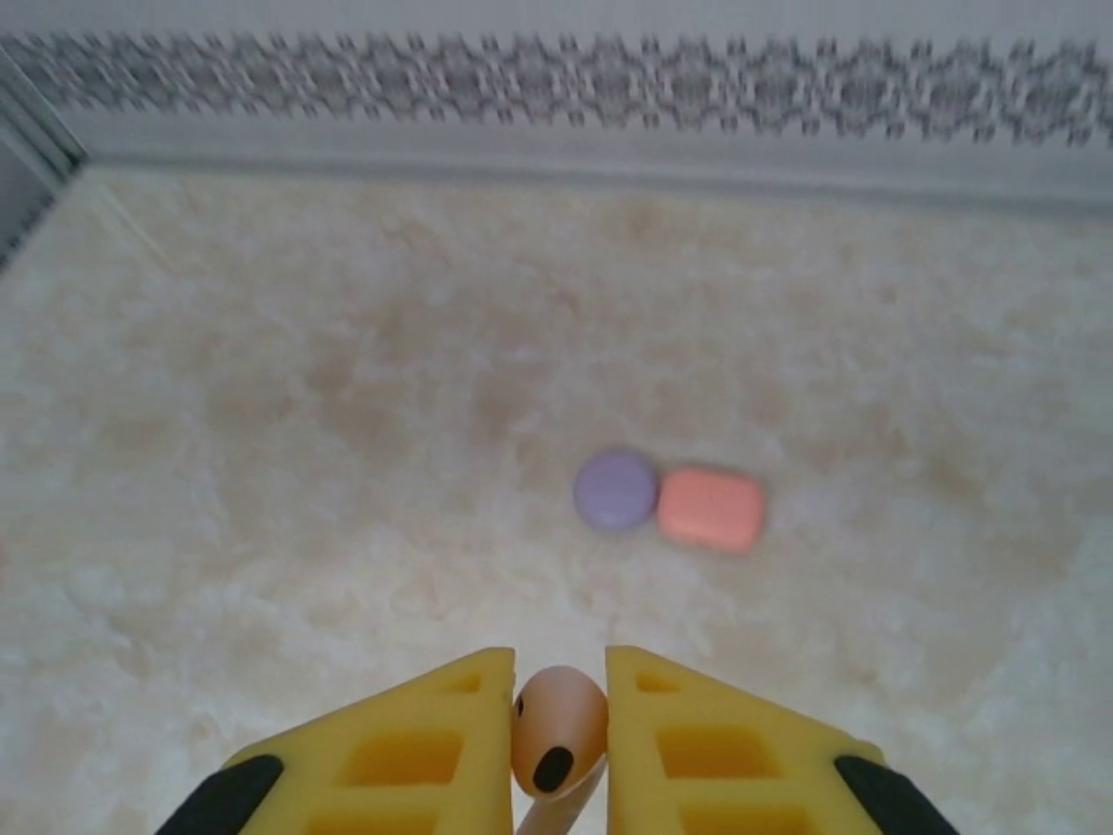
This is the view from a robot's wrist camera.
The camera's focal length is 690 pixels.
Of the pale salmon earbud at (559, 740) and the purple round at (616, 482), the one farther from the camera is the purple round.
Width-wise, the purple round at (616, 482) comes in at 5 centimeters.
